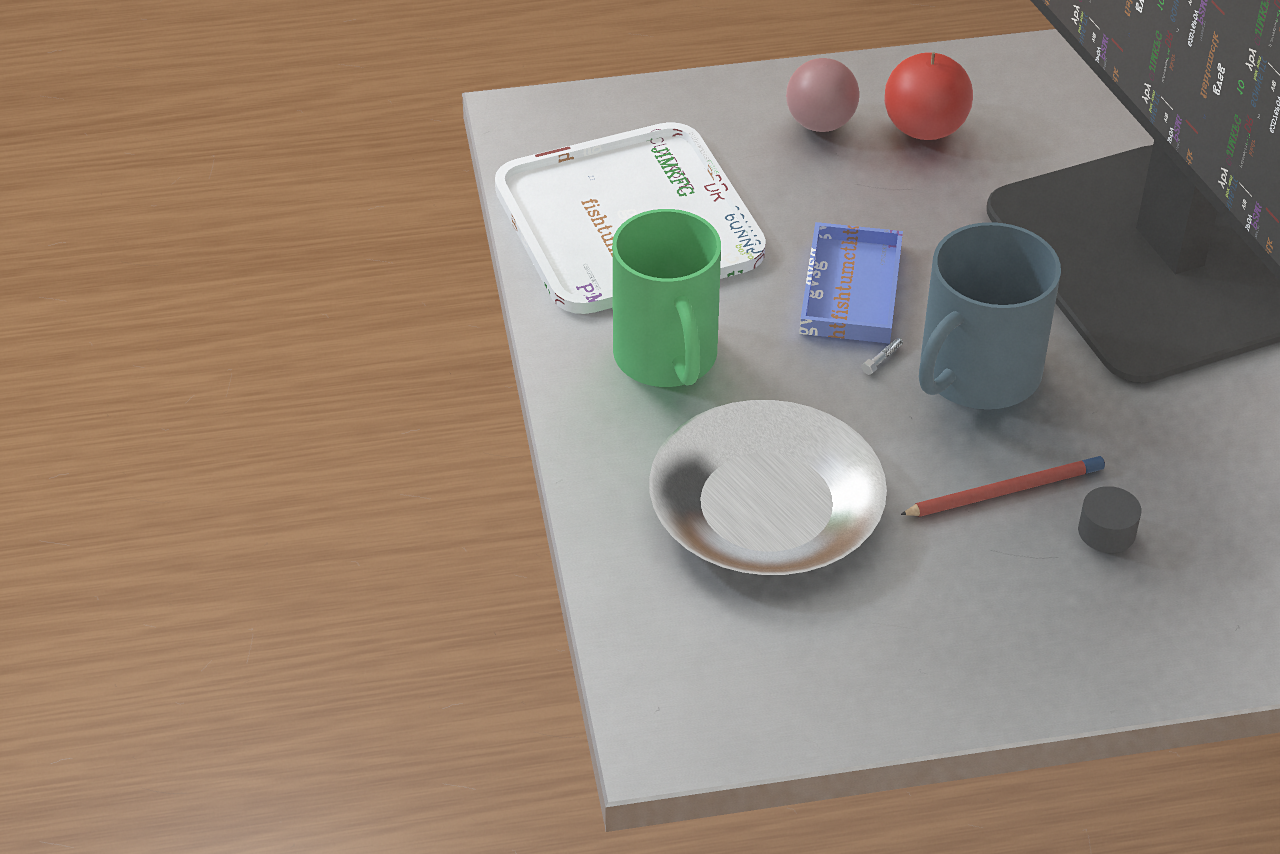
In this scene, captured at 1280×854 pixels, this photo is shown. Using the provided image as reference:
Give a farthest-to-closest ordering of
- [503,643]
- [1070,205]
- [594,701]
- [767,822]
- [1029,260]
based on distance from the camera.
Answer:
[503,643] → [767,822] → [1070,205] → [1029,260] → [594,701]

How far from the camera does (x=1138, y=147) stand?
1.82 m

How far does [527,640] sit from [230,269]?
2.228 feet

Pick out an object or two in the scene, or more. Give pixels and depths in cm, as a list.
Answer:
- bolt [880,357]: 165.1 cm
- plate [767,487]: 157.0 cm

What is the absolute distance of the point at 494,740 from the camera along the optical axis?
2.33 metres

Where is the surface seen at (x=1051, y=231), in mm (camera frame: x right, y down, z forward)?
(305, -145, 1740)

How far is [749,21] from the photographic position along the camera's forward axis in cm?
315.9

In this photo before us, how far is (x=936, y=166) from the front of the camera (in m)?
1.81

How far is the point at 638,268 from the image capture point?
64.89 inches

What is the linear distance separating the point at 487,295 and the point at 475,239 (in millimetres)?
101

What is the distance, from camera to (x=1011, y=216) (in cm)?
175.2

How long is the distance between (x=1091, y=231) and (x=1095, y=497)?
0.921 feet

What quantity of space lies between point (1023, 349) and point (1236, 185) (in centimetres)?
17.9

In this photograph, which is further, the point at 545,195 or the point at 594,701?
the point at 545,195

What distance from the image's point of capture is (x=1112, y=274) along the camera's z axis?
1708mm

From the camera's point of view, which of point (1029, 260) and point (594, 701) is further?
point (1029, 260)

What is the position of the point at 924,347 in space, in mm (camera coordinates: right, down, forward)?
(198, -55, 1637)

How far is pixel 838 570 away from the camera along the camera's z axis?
5.003ft
